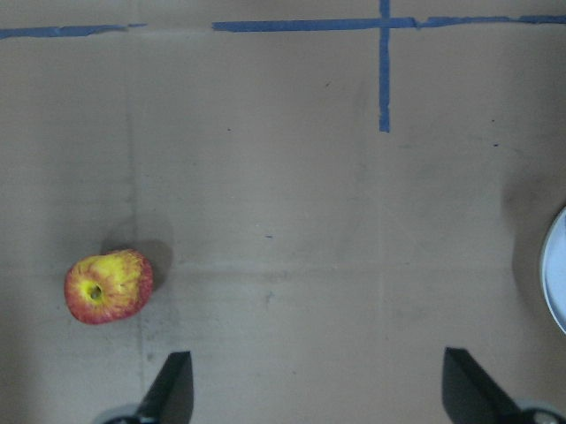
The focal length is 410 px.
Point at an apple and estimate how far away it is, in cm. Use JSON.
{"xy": [109, 286], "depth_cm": 34.9}
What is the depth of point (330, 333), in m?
0.414
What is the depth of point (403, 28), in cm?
39.2
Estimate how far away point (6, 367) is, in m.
0.425
